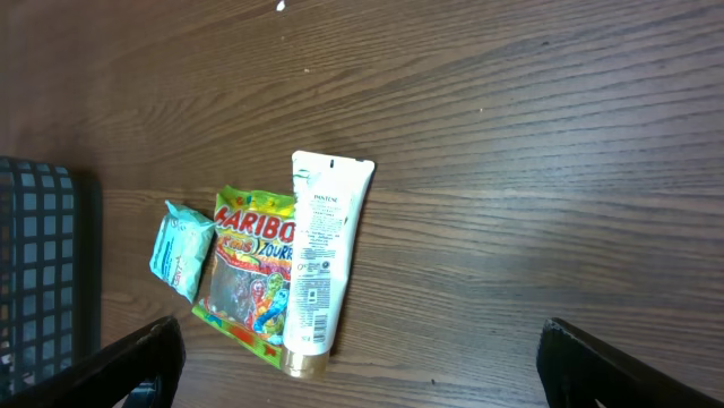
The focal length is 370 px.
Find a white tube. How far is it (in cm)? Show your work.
Position in the image: (333, 177)
Endpoints: (302, 376), (334, 156)
Span in pixels = sqrt((334 - 302)^2 + (376 - 156)^2) = 222 px
True span ≈ 21.0 cm
Depth = focal length * true span / span in pixels = 370 * 21.0 / 222 = 35.0 cm
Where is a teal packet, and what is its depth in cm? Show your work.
Position in the image: (184, 237)
Endpoints: (170, 285), (191, 210)
Span in pixels = sqrt((191 - 170)^2 + (285 - 210)^2) = 78 px
True span ≈ 10.2 cm
Depth = focal length * true span / span in pixels = 370 * 10.2 / 78 = 48.4 cm
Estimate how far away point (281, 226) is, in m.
0.386
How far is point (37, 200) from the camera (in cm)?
50.8
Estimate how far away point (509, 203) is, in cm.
29.7
